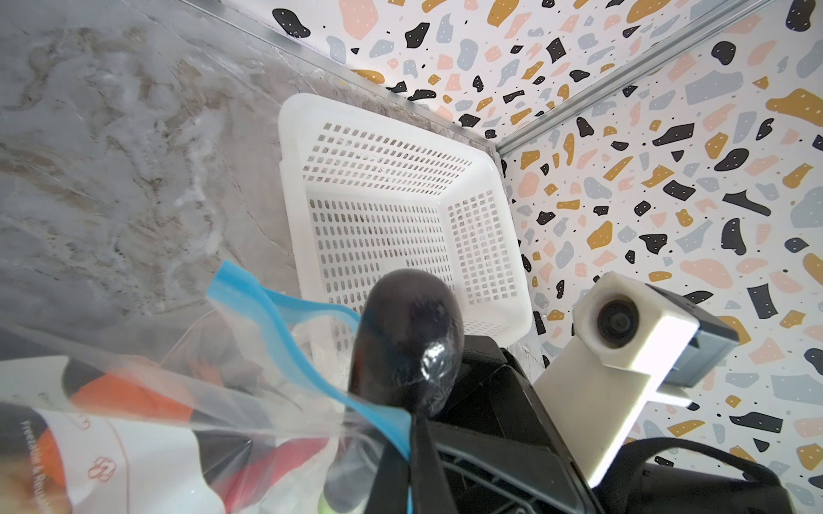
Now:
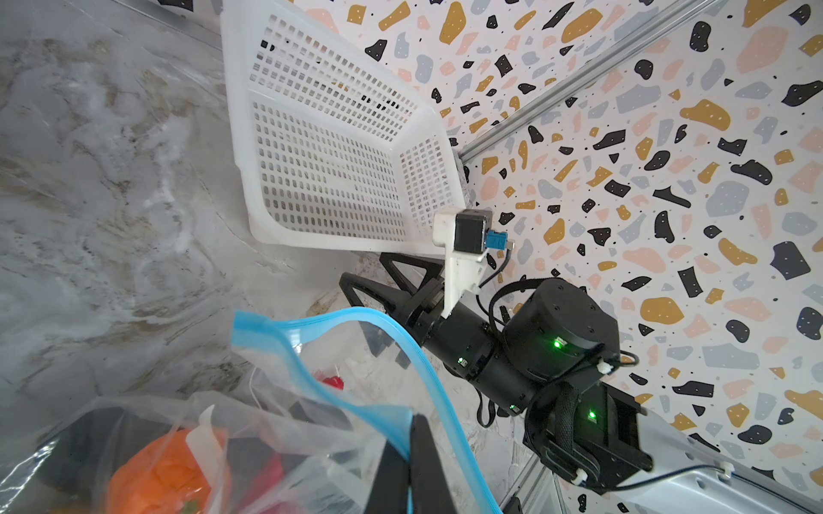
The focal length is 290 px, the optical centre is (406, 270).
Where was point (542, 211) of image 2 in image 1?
[587, 212]
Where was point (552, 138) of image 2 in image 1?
[604, 132]
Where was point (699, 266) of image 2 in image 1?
[776, 283]
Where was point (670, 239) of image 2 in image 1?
[741, 251]
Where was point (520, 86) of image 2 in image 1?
[572, 73]
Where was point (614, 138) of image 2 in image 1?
[680, 133]
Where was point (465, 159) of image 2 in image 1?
[503, 153]
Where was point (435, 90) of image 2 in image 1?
[477, 78]
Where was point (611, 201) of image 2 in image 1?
[671, 204]
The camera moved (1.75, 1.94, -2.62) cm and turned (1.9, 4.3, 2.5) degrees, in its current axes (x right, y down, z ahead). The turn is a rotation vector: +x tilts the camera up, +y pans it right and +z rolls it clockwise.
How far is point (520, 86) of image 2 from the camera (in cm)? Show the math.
Same point in image 1: (572, 73)
Lens distortion: small, but non-square pixels can throw off triangulation
Depth by eye ~ 63.4 cm
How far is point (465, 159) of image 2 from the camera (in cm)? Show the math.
Same point in image 1: (503, 153)
Lens distortion: small
Without the rotation = (503, 153) rotated by (-1.9, -4.3, -2.5) degrees = (474, 163)
Parallax in x = 474 - 465 = 9 px, too small to triangulate
Depth by eye ~ 82.8 cm
